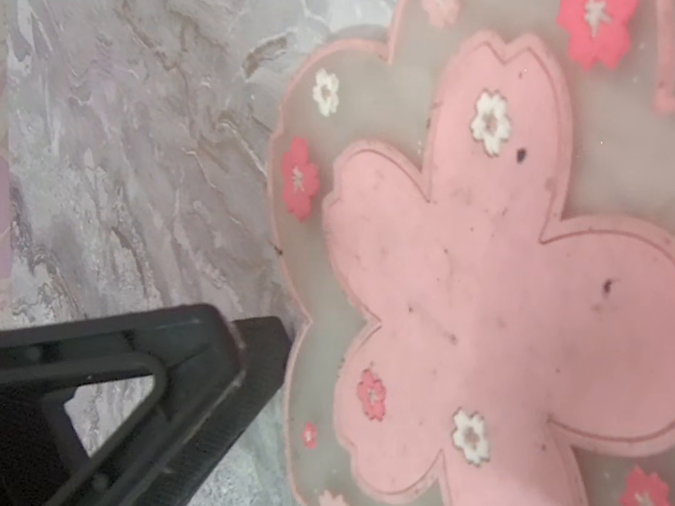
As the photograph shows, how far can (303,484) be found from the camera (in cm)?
17.8

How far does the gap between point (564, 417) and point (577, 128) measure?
0.05 meters

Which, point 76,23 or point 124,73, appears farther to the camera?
point 76,23

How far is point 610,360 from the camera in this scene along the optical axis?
0.10m

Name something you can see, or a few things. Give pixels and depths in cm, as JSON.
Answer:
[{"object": "pink flower-shaped coaster", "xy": [507, 320], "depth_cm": 11.4}]

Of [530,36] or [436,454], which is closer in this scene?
[530,36]

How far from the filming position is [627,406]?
0.09 meters

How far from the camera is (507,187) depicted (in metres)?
0.11

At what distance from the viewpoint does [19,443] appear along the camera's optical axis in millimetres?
182

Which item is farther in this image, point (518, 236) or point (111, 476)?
point (111, 476)

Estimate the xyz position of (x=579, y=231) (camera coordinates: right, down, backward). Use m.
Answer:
(0.041, -0.004, -0.101)

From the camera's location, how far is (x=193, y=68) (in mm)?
224

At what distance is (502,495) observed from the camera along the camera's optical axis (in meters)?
0.12

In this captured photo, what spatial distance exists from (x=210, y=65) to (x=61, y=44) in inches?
5.81

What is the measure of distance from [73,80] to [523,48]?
25.7 centimetres

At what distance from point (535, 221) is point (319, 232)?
2.69 inches

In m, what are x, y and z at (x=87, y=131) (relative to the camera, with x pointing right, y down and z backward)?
(-0.096, -0.046, -0.311)

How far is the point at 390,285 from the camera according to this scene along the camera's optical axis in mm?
143
